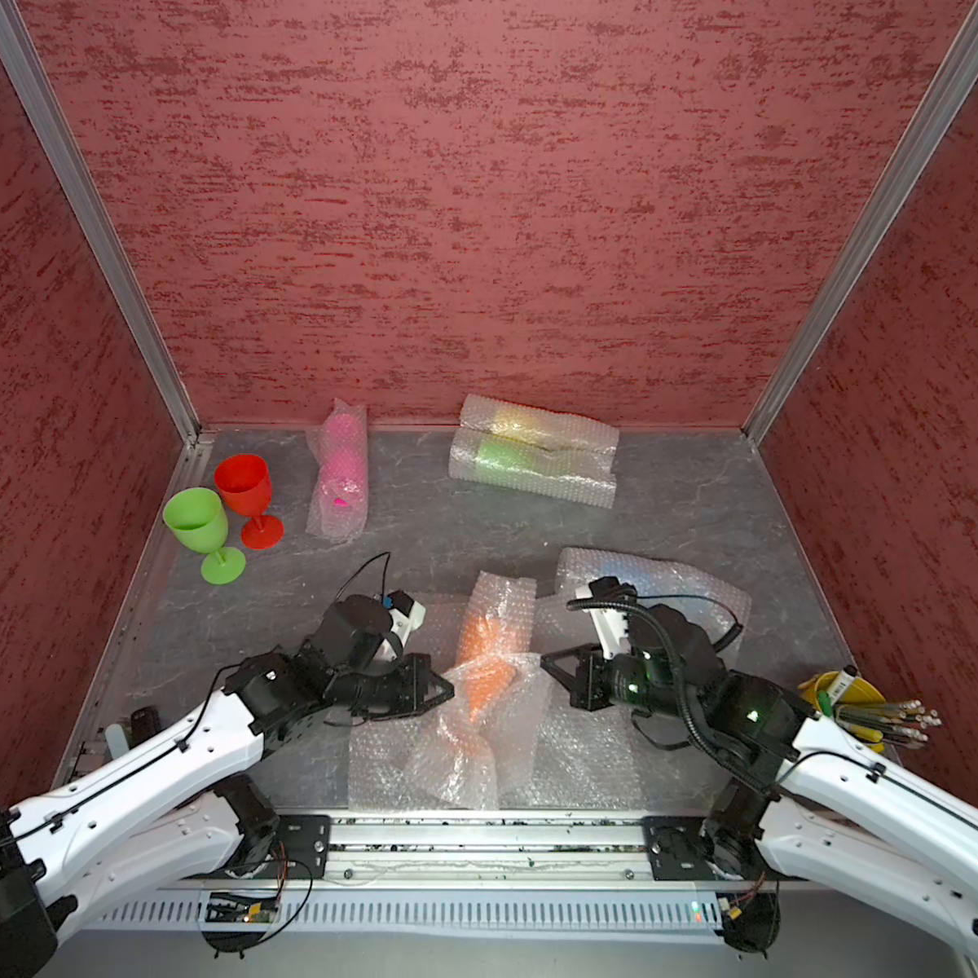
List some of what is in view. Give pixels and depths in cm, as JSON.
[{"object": "red wine glass", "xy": [244, 482], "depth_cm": 95.5}, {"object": "pink glass in bubble wrap", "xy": [339, 488], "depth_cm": 103.2}, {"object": "yellow glass in bubble wrap", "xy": [546, 429], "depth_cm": 112.7}, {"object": "white perforated cable duct", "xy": [691, 909], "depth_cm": 71.9}]
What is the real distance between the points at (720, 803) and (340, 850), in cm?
47.5
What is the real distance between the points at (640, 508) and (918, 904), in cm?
68.2
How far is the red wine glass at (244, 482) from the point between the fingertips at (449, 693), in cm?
47.4
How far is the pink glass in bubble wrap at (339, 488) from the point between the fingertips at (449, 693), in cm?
42.9
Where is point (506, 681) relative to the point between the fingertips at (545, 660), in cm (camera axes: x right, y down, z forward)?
-4.9, 3.0, 0.7
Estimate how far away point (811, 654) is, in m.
0.929
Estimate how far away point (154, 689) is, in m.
0.895
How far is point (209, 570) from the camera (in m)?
1.024
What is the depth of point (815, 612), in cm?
98.2
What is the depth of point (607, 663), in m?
0.668
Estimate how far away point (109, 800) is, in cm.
45.1
